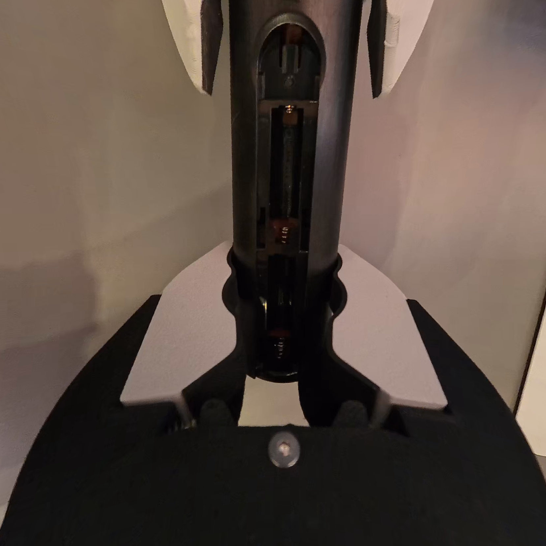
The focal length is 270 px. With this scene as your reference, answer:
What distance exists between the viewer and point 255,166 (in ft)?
0.307

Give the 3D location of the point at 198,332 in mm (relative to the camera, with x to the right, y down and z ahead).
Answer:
(-21, 17, 79)

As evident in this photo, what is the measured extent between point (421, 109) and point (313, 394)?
21.2 centimetres

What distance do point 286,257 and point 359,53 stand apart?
185mm

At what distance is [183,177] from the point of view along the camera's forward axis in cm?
19.7

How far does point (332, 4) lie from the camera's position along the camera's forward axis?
75 mm

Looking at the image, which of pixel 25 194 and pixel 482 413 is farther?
pixel 25 194

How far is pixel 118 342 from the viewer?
77 mm

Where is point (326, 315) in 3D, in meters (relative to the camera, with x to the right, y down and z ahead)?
(0.023, 0.018, 0.114)

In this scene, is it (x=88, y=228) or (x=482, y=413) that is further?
(x=88, y=228)

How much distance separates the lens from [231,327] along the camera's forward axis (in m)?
0.081

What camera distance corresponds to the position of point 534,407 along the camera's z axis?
8.42 inches

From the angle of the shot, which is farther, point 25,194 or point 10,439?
point 10,439

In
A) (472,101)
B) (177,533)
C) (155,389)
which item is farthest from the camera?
(472,101)

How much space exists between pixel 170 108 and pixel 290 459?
222 millimetres

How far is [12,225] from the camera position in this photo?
0.661 ft

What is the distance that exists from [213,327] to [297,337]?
4.4 cm

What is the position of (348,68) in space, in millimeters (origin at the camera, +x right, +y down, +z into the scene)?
(25, -67, 84)

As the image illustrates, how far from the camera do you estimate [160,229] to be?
0.662 feet

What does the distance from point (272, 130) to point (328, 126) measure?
19 millimetres

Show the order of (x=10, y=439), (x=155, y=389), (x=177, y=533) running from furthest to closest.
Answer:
(x=10, y=439) > (x=155, y=389) > (x=177, y=533)

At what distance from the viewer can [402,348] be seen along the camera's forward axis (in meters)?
0.073

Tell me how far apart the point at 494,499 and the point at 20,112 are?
0.993 feet
